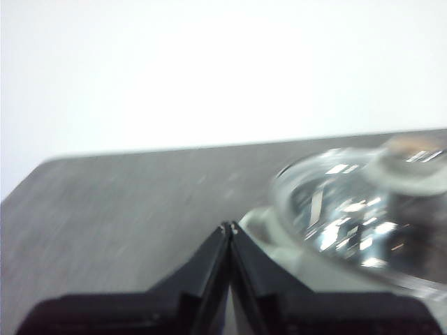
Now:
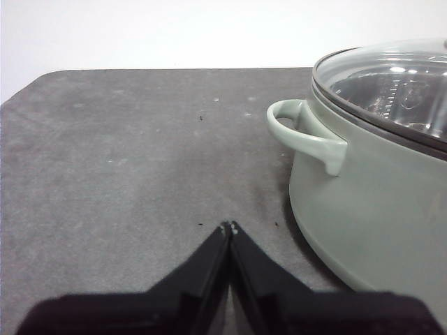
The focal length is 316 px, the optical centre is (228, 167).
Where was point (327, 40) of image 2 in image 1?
[296, 117]
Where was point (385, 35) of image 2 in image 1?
[346, 109]
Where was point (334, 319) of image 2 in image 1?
on the gripper
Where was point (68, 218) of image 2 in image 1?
hidden
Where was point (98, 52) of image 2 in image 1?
[94, 140]
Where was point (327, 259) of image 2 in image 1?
out of view
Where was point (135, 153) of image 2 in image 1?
[130, 241]
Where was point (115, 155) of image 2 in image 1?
[111, 245]
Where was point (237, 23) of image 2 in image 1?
[216, 108]
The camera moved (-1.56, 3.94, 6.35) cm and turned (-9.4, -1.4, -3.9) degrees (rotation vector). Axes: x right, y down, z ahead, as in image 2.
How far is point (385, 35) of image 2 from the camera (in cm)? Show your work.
Match in image 1: (346, 109)
Lens distortion: small
With the camera's turn undone = (346, 109) rotated by (9.4, 1.4, 3.9) degrees = (366, 61)
Parallax in y = 61 - 35 = 26 px
Pixels from centre = 61 - 167 = -106 px
Depth = (focal length × move down - pixels from centre × move ahead) / parallax = (316 × 3.94 - (-106) × 6.35) / 26 = (1245.04 - (-673.1)) / 26 = 1918.14 / 26 = 73.8 cm
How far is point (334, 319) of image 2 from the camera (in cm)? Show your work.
Match in image 1: it moves with the camera, so can't triangulate
Depth ≈ 5.2 cm
